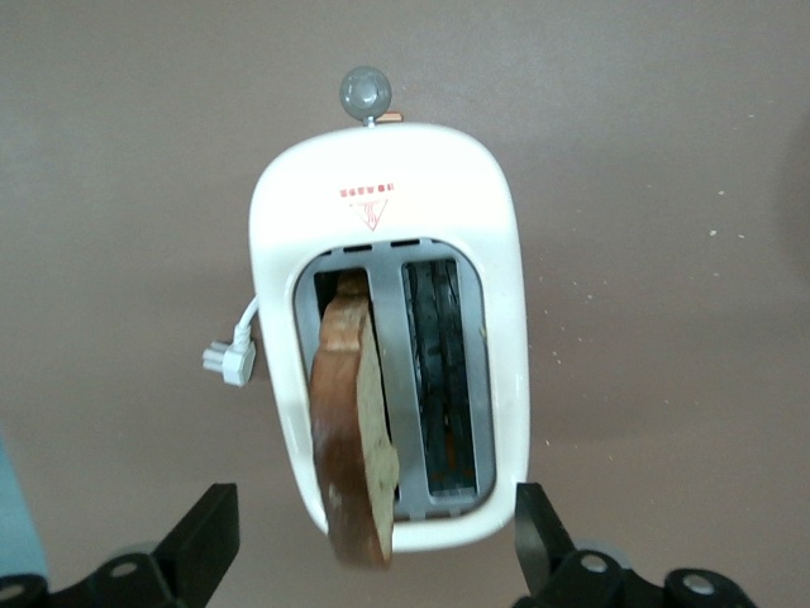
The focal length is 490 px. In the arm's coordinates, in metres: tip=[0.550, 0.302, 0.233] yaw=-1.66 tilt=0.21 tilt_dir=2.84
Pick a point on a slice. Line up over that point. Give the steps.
Slice: at (356, 455)
Where the gripper would land: (394, 387)
Offset right in the image ~ -0.009 m
Offset up in the image ~ 0.007 m (measured in the arm's xy plane; from this camera angle, the point appears below the landing spot)
Image right, in the arm's axes = (cos(yaw), sin(yaw)) = (cos(-1.66), sin(-1.66)) = (-0.089, -0.996)
Image up, in the arm's axes = (-sin(yaw), cos(yaw)) = (0.996, -0.089)
Move = offset right * image right + offset up * image up = -0.009 * (-0.089, -0.996) + 0.007 * (0.996, -0.089) = (0.008, 0.008) m
New position = tip + move = (0.550, 0.302) + (0.008, 0.008) = (0.558, 0.310) m
Length of the move = sqrt(0.008**2 + 0.008**2) = 0.011 m
Lined up before moving (within 0.02 m)? 0.011 < 0.02, so yes
